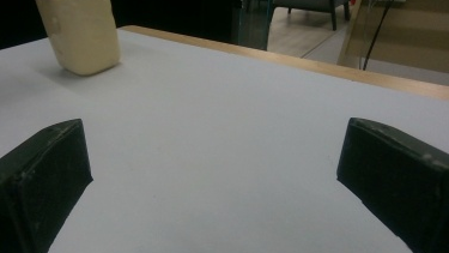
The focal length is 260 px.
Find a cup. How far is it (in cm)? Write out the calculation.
Location: (82, 32)
Endpoints: (48, 37), (113, 23)
Span in pixels = √((113 − 48)² + (37 − 23)²) = 66 px
Real span ≈ 10.0 cm
Depth = focal length × real span / span in pixels = 260 × 10.0 / 66 = 39.4 cm
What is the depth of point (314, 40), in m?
2.73
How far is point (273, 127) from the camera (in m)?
0.28
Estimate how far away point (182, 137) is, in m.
0.27
